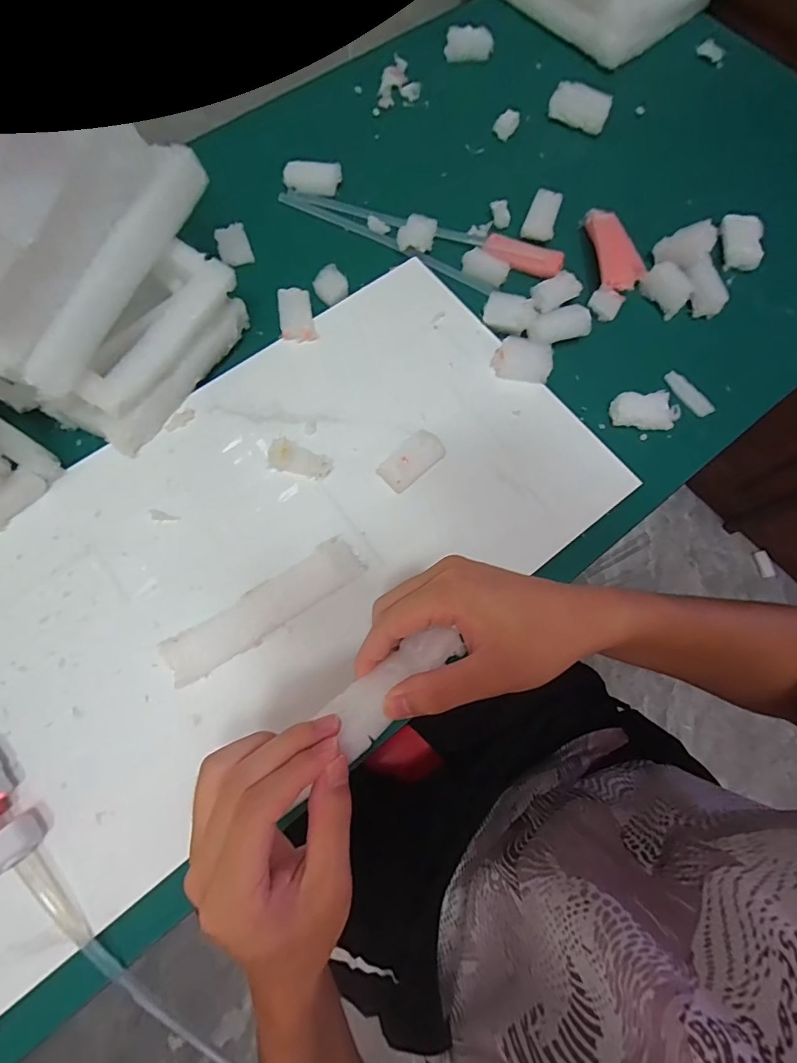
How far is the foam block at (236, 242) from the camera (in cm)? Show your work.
Endpoints: (227, 226), (240, 267)
Real size ≈ 4.1 cm
Apparent size = √((240 - 227)² + (267 - 226)²) = 43 px
Focal length ≈ 490 px
Depth = focal length × real size / apparent size = 490 × 4.1 / 43 = 46.7 cm
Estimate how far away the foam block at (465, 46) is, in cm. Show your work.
Endpoints: (444, 44), (494, 44)
Real size ≈ 5.6 cm
Apparent size = 494 - 444 = 50 px
Depth = focal length × real size / apparent size = 490 × 5.6 / 50 = 54.9 cm
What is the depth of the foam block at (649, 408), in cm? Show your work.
Endpoints: (608, 413), (680, 409)
Real size ≈ 6.3 cm
Apparent size = √((680 - 608)² + (413 - 409)²) = 72 px
Depth = focal length × real size / apparent size = 490 × 6.3 / 72 = 42.9 cm
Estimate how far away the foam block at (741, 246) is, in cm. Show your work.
Endpoints: (741, 214), (741, 272)
Real size ≈ 5.6 cm
Apparent size = 272 - 214 = 58 px
Depth = focal length × real size / apparent size = 490 × 5.6 / 58 = 47.3 cm
